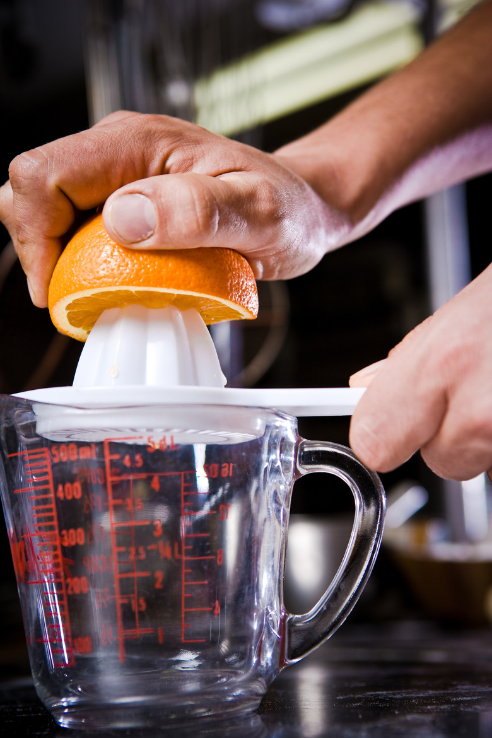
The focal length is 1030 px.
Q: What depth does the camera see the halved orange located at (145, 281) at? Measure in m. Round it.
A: 0.38 metres
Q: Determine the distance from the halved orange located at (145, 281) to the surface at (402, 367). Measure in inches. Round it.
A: 4 inches
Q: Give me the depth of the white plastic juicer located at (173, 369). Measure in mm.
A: 404 millimetres
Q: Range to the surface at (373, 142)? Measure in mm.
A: 504 millimetres
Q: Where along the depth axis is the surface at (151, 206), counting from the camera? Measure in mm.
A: 370 millimetres
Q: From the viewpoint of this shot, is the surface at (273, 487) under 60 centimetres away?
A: yep
